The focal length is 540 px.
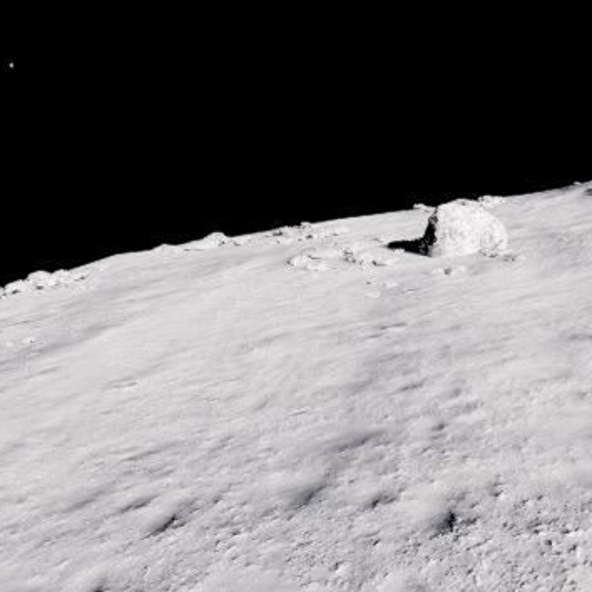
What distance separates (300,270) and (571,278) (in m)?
11.3

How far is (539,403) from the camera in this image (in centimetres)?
917

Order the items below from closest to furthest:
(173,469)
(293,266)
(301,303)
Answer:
1. (173,469)
2. (301,303)
3. (293,266)

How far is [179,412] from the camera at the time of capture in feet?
40.4

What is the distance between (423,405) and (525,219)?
21631 mm

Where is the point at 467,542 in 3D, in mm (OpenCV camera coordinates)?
(1970, 2849, 5978)

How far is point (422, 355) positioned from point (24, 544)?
29.5ft

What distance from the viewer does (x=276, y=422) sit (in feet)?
35.3

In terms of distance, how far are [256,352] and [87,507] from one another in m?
7.14

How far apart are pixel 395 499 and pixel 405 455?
4.12ft

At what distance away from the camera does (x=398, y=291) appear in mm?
18682

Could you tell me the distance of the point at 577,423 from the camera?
8.18 m

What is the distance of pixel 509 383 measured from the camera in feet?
33.6

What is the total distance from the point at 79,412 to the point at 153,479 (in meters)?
5.05

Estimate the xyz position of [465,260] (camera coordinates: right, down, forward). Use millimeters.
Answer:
(6791, -1357, 21487)

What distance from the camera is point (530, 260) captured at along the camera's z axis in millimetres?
19831

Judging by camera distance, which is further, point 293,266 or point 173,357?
point 293,266

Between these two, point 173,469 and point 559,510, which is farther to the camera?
point 173,469

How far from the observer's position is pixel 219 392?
13.0 m

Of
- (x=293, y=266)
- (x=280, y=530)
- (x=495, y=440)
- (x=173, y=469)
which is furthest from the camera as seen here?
(x=293, y=266)

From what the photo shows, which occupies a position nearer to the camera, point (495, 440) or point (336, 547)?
point (336, 547)

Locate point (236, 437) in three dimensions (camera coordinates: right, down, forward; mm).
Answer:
(-1175, 2838, 10470)

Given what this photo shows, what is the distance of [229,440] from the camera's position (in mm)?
10382
